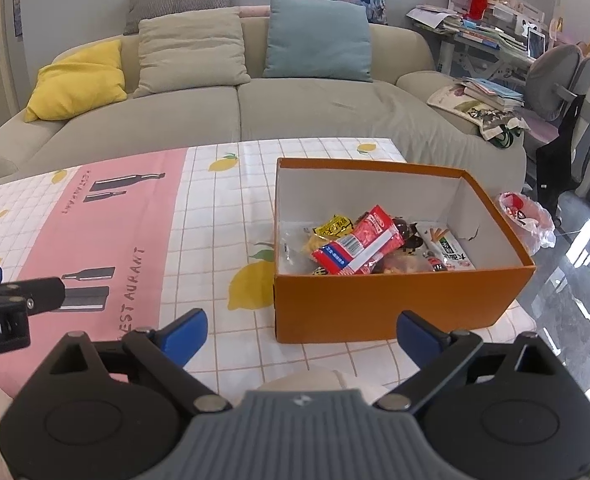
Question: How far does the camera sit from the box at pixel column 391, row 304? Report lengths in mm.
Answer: 297 millimeters

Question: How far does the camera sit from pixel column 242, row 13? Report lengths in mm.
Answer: 1151 millimeters

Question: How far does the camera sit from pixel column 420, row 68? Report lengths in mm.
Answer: 1323 millimeters

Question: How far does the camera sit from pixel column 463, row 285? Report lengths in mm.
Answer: 287 millimeters

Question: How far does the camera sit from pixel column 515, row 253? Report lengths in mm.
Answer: 320 millimeters

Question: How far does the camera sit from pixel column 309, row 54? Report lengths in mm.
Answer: 1114 millimeters

